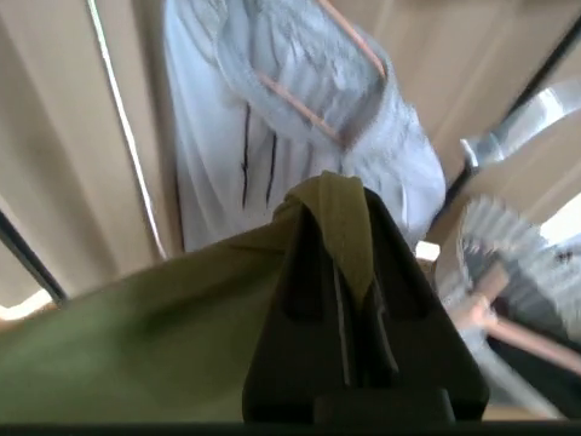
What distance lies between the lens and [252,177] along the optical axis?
54.0 cm

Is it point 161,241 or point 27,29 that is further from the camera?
point 161,241

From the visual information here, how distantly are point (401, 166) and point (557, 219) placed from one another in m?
1.266

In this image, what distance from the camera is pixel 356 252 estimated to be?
0.093m

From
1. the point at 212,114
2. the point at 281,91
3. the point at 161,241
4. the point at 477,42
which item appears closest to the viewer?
the point at 281,91

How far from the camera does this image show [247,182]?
55.5cm

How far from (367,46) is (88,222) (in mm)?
683

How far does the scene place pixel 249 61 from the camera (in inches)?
16.18

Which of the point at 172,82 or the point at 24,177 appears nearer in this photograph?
the point at 172,82

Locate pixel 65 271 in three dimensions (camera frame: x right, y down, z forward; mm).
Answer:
(-500, 120, 895)

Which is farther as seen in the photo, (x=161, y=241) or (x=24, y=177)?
(x=161, y=241)

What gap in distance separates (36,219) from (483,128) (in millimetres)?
916

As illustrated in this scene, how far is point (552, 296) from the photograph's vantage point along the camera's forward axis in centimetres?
99.8

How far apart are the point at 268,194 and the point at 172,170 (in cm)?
23.2

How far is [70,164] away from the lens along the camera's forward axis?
0.667m

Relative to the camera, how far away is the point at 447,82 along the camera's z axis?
716 millimetres

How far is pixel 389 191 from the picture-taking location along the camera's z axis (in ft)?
1.287

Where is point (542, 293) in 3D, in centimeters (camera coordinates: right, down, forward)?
(68.9, 20.6, 102.2)

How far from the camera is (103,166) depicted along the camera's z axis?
668mm

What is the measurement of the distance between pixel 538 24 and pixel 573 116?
1.167 feet

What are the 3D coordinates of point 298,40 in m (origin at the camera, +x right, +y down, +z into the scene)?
(0.008, -0.174, 0.380)

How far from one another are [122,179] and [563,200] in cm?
131.6

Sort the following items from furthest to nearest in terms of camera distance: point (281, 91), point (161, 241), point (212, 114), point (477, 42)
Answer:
point (161, 241)
point (477, 42)
point (212, 114)
point (281, 91)
